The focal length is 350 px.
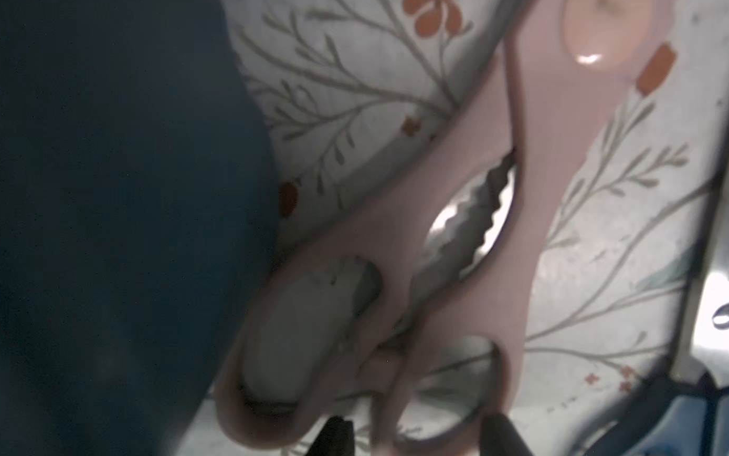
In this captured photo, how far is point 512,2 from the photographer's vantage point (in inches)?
2.53

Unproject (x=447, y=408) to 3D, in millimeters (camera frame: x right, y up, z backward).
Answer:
(24, -49, -99)

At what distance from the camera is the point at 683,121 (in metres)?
0.07

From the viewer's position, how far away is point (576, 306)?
84mm

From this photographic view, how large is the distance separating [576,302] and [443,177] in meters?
0.05

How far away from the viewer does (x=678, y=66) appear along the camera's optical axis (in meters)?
0.06

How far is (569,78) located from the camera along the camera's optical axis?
0.06 metres

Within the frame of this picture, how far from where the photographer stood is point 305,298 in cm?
9.2

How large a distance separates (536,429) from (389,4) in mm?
110

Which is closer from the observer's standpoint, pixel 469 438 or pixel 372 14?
pixel 372 14

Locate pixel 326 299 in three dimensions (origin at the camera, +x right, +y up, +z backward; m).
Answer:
(-0.009, -0.017, -0.091)

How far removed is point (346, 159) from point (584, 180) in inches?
2.11

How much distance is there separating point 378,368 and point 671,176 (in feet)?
0.27

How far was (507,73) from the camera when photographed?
0.06m

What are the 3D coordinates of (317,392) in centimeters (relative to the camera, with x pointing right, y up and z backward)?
(-1.2, -4.3, -9.9)

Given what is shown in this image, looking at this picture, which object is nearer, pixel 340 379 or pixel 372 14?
pixel 372 14

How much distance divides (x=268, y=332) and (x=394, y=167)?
0.05m

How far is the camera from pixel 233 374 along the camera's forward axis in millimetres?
101

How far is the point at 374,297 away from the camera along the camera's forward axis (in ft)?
0.29

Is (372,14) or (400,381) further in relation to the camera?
(400,381)
